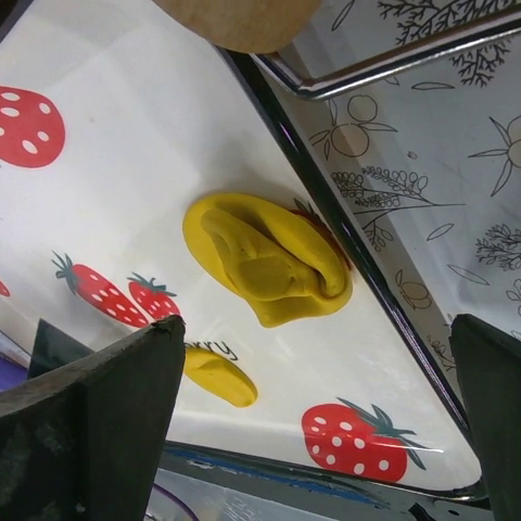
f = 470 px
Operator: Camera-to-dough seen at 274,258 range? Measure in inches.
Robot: 6.0 inches
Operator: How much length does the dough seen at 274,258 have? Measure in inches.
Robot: 2.3 inches
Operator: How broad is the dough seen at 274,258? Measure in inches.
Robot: 1.4 inches
